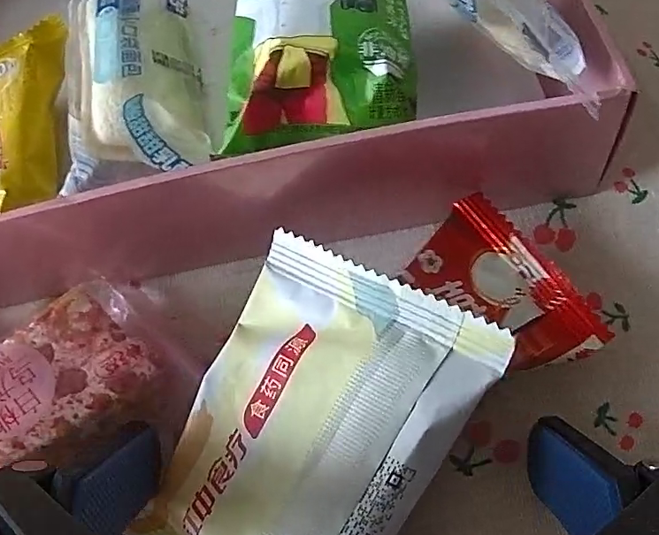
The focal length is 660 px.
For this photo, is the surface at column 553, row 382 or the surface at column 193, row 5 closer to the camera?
the surface at column 553, row 382

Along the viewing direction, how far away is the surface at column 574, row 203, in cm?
17.8 centimetres

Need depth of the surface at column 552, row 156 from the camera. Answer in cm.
15.8 centimetres

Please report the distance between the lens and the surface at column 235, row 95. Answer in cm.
16.0 centimetres

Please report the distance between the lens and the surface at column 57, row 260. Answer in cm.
16.7 centimetres

